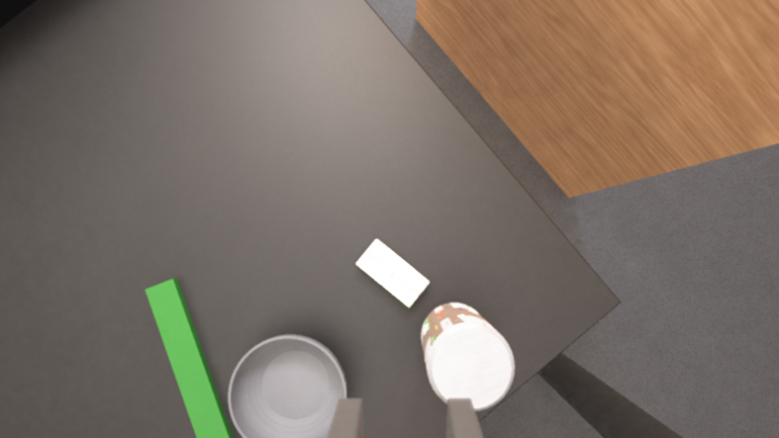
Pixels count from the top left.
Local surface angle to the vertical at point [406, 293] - 90 degrees
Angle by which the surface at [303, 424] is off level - 31 degrees
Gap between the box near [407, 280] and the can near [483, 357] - 0.9 inches
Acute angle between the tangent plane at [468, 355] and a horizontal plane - 0 degrees
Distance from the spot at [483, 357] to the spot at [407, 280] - 4.9 inches
